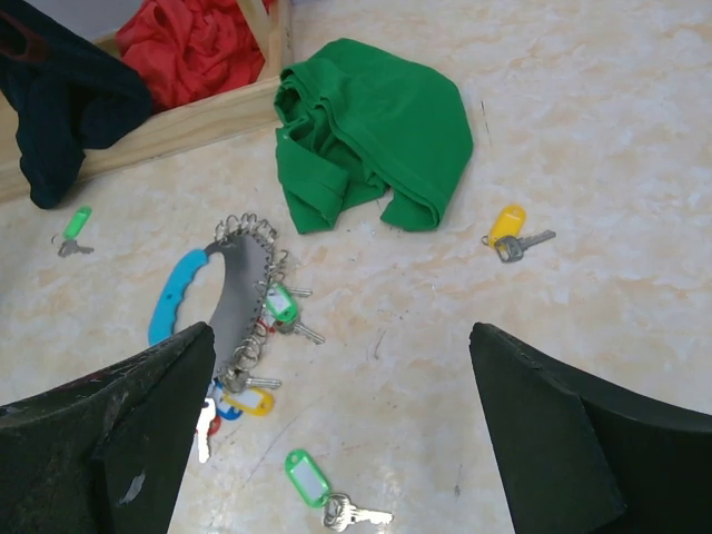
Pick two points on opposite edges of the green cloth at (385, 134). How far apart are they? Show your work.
True span ~ 19.2 cm
Edge pixels: (277, 137), (469, 133)
Apparent span = sqrt((469 - 277)**2 + (137 - 133)**2) = 192 px
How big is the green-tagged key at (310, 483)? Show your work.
True span ~ 4.7 cm
Edge pixels: (290, 453), (324, 504)
Apparent span = sqrt((324 - 290)**2 + (504 - 453)**2) = 61 px
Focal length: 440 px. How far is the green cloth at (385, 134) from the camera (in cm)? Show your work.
Distance = focal length * true span / apparent span = 440 * 19.2 / 192 = 44.0 cm
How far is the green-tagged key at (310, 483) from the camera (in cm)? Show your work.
Distance = focal length * true span / apparent span = 440 * 4.7 / 61 = 33.9 cm
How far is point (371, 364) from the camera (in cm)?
37.3
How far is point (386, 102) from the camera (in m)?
0.45
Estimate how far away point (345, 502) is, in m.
0.33
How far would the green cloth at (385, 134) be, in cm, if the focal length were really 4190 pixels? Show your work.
Distance = focal length * true span / apparent span = 4190 * 19.2 / 192 = 419.0 cm
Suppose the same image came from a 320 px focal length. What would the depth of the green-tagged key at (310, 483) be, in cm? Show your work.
Distance = focal length * true span / apparent span = 320 * 4.7 / 61 = 24.7 cm
